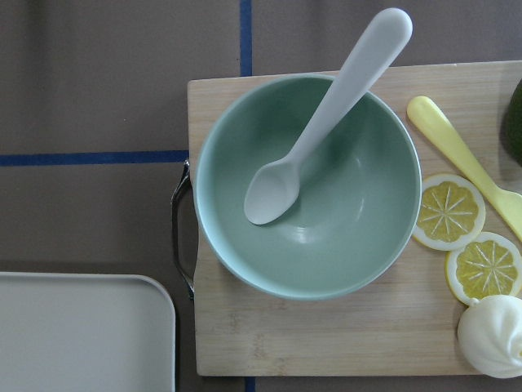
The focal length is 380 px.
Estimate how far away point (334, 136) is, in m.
0.265
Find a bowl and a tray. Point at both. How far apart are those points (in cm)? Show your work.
Bowl: pixel (347, 228), depth ≈ 26.5 cm
Tray: pixel (390, 328), depth ≈ 29.4 cm
Offset in the image plane ≈ 9.0 cm
Depth offset = 29.4 - 26.5 = 2.9 cm
Straight-line distance = sqrt(offset in the image plane^2 + depth offset^2) = sqrt(9.0^2 + 2.9^2) = 9.5 cm
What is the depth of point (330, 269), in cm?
24.6
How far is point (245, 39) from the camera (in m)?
0.318
